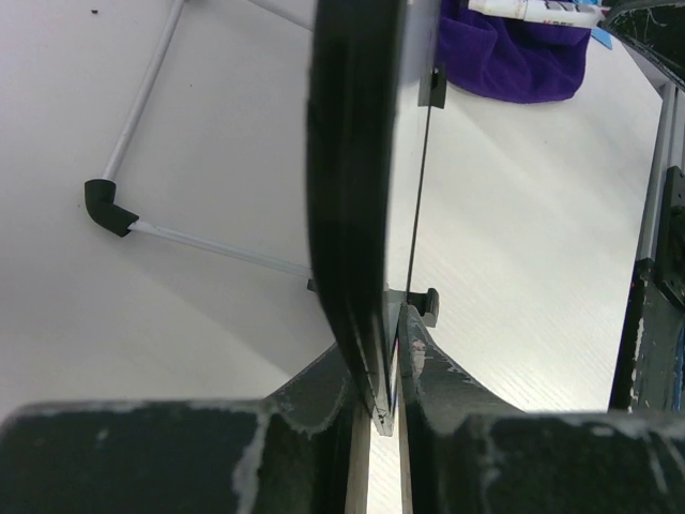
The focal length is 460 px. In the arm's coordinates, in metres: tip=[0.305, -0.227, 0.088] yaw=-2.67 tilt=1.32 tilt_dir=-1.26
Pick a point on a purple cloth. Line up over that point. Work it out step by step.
Purple cloth: pixel (513, 59)
Going straight down, the gripper lands at: (289, 358)
Gap right in the image ≈ 0.177 m
Gap up in the image ≈ 0.269 m
Image right, in the arm's axes = (cos(yaw), sin(yaw)) = (cos(-2.67), sin(-2.67)) = (-0.891, -0.454)
Image up, in the arm's axes = (-sin(yaw), cos(yaw)) = (0.454, -0.891)
Move = gap right × image right + gap up × image up = 0.177 × (-0.891, -0.454) + 0.269 × (0.454, -0.891) = (-0.036, -0.320) m
Goal = tip + move = (0.305, -0.227) + (-0.036, -0.320) = (0.269, -0.547) m
Distance to move = √((-0.036)² + (-0.320)²) = 0.322 m
Lined up before moving (within 0.02 m)? 0.322 ≥ 0.02, so no
